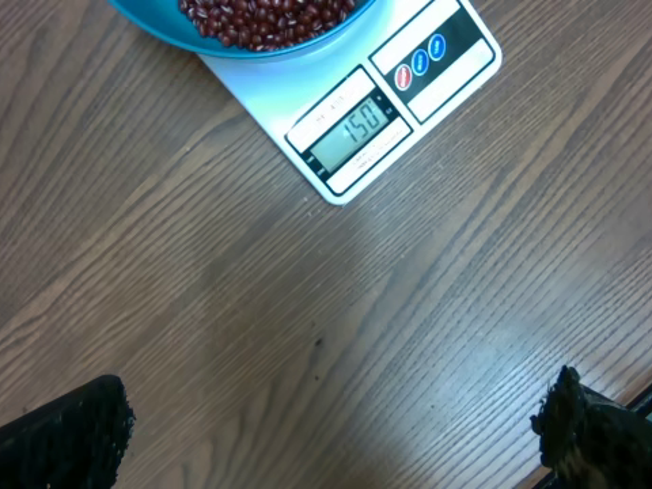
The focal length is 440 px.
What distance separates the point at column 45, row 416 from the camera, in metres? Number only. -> 0.07
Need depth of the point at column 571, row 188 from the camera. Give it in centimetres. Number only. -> 31
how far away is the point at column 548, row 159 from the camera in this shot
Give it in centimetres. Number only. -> 31
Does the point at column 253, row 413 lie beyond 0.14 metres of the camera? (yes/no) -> Yes
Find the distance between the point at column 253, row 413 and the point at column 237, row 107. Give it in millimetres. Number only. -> 222
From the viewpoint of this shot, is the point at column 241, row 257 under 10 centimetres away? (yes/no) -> No
